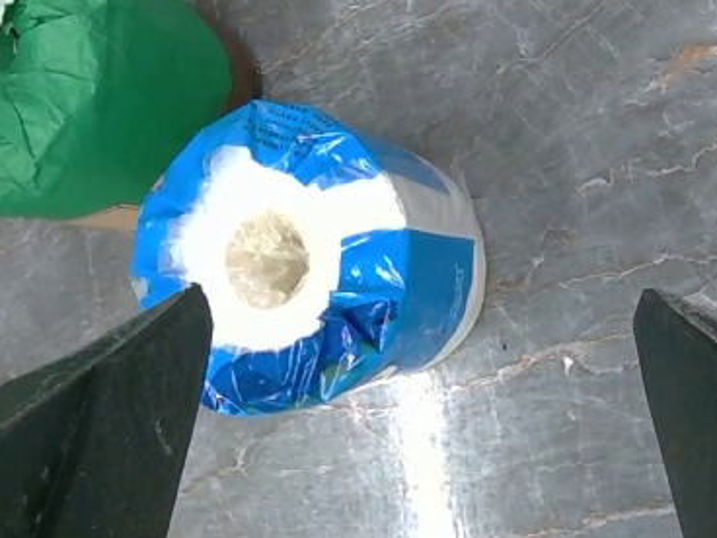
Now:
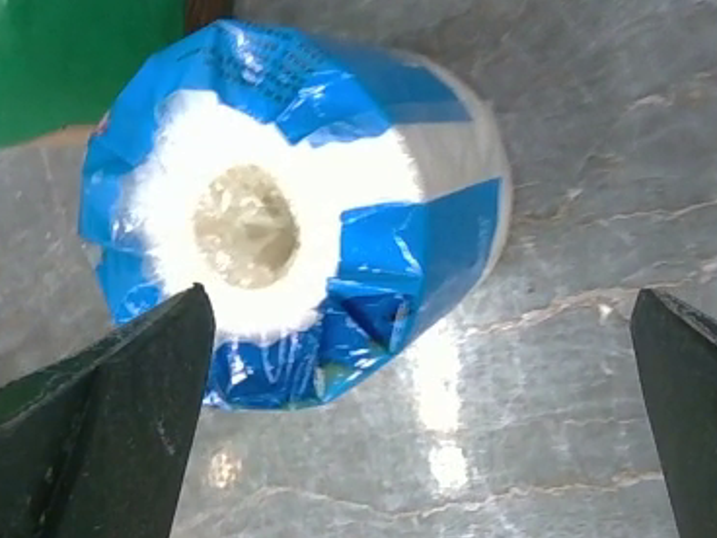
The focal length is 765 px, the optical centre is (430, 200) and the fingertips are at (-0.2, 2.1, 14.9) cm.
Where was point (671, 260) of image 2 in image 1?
[620, 314]
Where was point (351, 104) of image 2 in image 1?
[351, 153]
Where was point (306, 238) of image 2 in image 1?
[314, 263]
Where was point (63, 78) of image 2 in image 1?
[124, 161]
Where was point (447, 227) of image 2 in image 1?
[425, 257]
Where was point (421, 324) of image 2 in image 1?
[408, 359]
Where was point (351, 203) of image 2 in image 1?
[350, 231]
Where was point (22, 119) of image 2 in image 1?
[88, 193]
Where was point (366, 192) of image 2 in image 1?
[362, 222]
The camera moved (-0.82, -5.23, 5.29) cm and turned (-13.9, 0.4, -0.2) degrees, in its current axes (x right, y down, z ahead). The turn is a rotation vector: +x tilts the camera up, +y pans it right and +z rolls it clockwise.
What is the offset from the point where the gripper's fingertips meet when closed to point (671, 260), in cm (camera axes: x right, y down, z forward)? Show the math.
Same point in image 1: (620, 314)
Lens distortion: small
With the camera's turn undone = (620, 314) rotated by (13.9, -0.4, 0.2) degrees = (613, 128)
Shift in y = 128 - 260 = -132 px
Pixels from centre = 128 - 200 = -72 px
Depth = (focal length * move down - pixels from centre * move ahead) / shift = (765 * (-5.23) - (-72) * 5.29) / (-132) = (-4000.95 - (-380.88)) / (-132) = -3620.07 / (-132) = 27.4 cm
Right of the camera = (x - centre x) * depth / focal length = (671 - 430) * 27.4 / 765 = 8.6 cm
Down from the camera = (y - centre y) * depth / focal length = (260 - 200) * 27.4 / 765 = 2.1 cm
Offset = (right, down, depth) - fingertips = (8.6, 2.1, 27.4) - (-0.2, 2.1, 14.9) = (8.8, 0.0, 12.5) cm
Between the fingers? no
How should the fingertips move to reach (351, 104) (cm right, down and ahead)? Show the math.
Same point in image 1: (351, 153)
Lens distortion: small
With the camera's turn undone = (351, 153) rotated by (13.9, -0.4, 0.2) degrees = (342, -40)
Shift in y = -40 - 104 = -144 px
Pixels from centre = -40 - 200 = -240 px
Depth = (focal length * move down - pixels from centre * move ahead) / shift = (765 * (-5.23) - (-240) * 5.29) / (-144) = (-4000.95 - (-1269.6)) / (-144) = -2731.35 / (-144) = 19.0 cm
Right of the camera = (x - centre x) * depth / focal length = (351 - 430) * 19.0 / 765 = -2.0 cm
Down from the camera = (y - centre y) * depth / focal length = (104 - 200) * 19.0 / 765 = -2.4 cm
Offset = (right, down, depth) - fingertips = (-2.0, -2.4, 19.0) - (-0.2, 2.1, 14.9) = (-1.8, -4.5, 4.1) cm
Between the fingers? no
